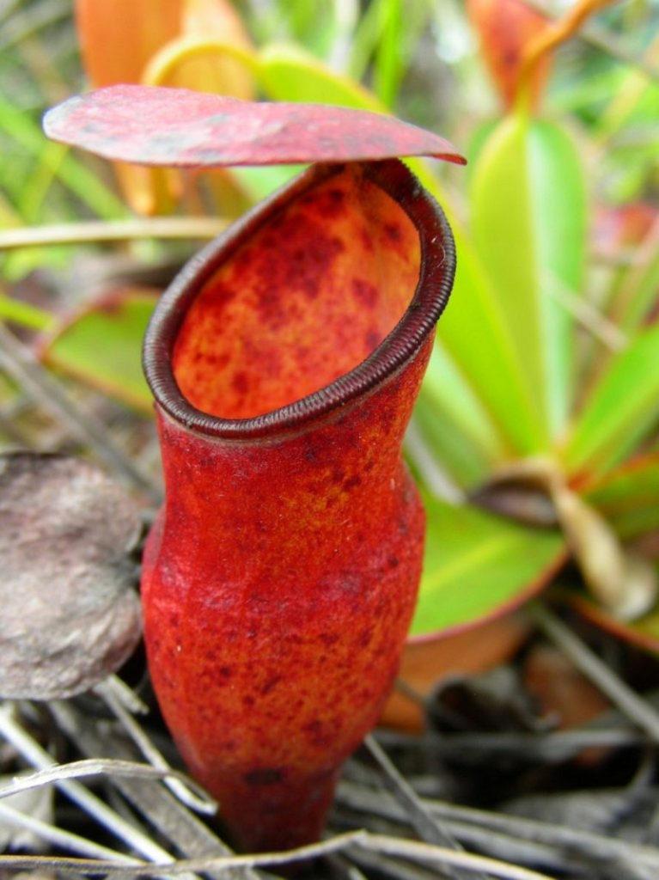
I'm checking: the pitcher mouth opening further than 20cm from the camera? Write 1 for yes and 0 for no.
0
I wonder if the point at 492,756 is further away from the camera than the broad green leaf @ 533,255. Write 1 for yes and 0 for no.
0
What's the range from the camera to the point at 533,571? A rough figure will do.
About 24cm
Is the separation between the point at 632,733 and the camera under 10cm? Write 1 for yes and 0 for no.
0
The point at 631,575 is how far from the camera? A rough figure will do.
About 25cm
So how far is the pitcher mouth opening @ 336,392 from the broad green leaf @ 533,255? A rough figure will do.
About 14cm
